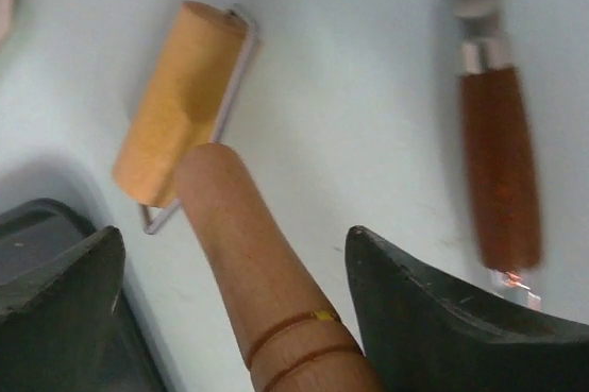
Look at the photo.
the roller handle near (265, 288) L-R distance from jaws: 0.8 cm right.
